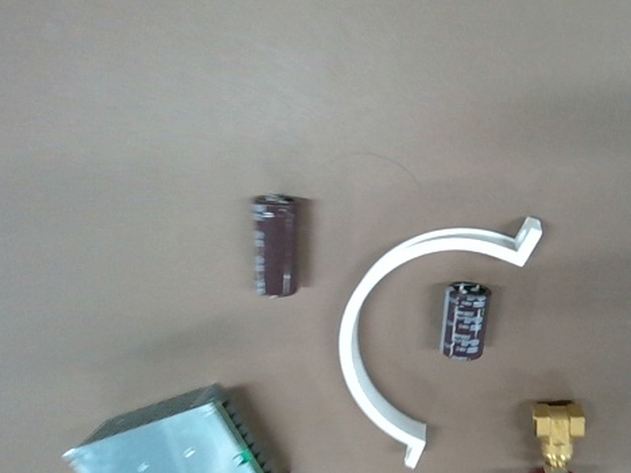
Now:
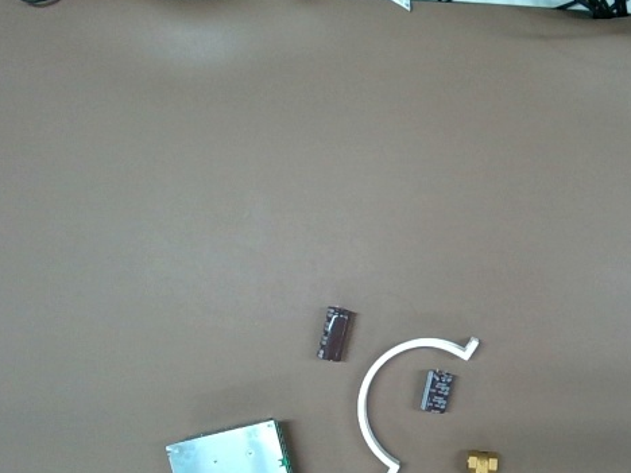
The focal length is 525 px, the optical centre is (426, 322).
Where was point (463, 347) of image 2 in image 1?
[512, 238]
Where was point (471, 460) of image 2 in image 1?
[540, 422]
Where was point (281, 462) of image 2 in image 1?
[239, 459]
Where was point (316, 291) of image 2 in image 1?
[229, 169]
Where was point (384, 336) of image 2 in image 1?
[369, 231]
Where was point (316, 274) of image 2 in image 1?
[220, 135]
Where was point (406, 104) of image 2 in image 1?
out of view
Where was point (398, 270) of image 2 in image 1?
[371, 103]
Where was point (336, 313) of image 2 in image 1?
[269, 210]
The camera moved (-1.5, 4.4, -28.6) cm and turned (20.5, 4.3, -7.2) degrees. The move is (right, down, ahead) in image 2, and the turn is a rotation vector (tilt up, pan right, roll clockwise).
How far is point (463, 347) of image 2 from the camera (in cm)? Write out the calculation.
In image 1: (512, 238)
Lens distortion: small
With the camera's turn undone = (512, 238) rotated by (-20.5, -4.3, 7.2) degrees = (470, 437)
Parallax in y = 437 − 347 = 90 px
Pixels from centre = 437 − 322 = 115 px
Depth = (focal length × move down − pixels from centre × move ahead) ÷ parallax = (525 × 4.4 − 115 × (-28.6)) ÷ 90 = (2310 − (-3289)) ÷ 90 = 5599 ÷ 90 = 62.2 cm
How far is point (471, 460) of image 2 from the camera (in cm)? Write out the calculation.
In image 1: (540, 422)
Lens distortion: small
With the camera's turn undone = (540, 422) rotated by (-20.5, -4.3, 7.2) degrees = (485, 651)
Parallax in y = 651 − 460 = 191 px
Pixels from centre = 651 − 322 = 329 px
Depth = (focal length × move down − pixels from centre × move ahead) ÷ parallax = (525 × 4.4 − 329 × (-28.6)) ÷ 191 = (2310 − (-9409.4)) ÷ 191 = 11719.4 ÷ 191 = 61.4 cm
